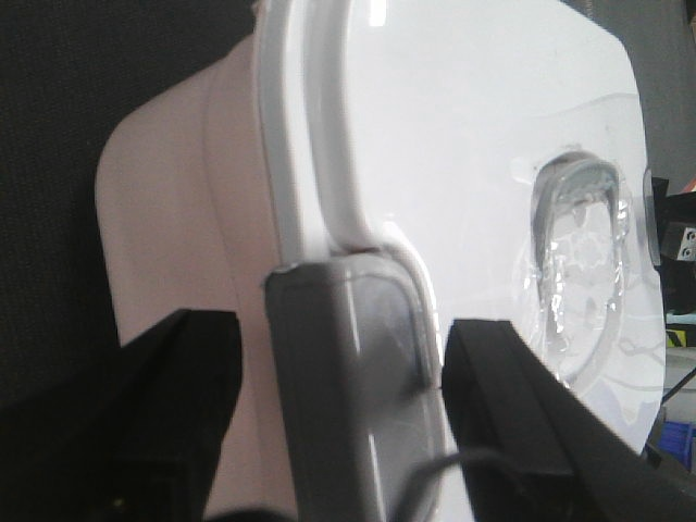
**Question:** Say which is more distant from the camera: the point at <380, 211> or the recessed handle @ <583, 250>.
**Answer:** The recessed handle @ <583, 250>

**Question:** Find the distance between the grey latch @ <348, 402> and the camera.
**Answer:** 10.5 centimeters

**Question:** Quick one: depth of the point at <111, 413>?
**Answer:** 7.5 centimeters

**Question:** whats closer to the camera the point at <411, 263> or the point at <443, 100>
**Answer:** The point at <411, 263>

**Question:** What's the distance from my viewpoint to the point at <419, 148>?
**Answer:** 13.4 centimeters

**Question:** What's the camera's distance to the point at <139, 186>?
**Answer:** 17.1 centimeters

